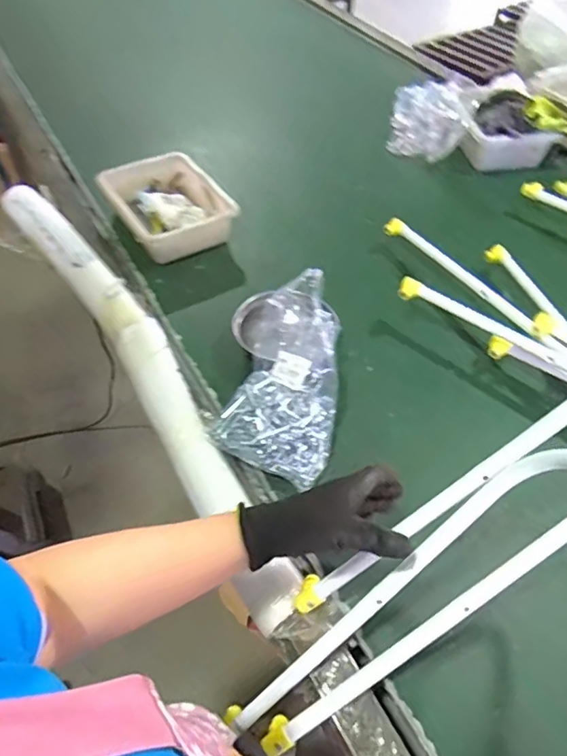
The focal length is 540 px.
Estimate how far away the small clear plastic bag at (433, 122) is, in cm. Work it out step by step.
Opposite edges: (389, 122), (471, 122)
Actual size: about 17.9 cm
Size in the image = 471 - 389 = 82 px
Depth = focal length * actual size / size in the image = 540 * 17.9 / 82 = 117.9 cm
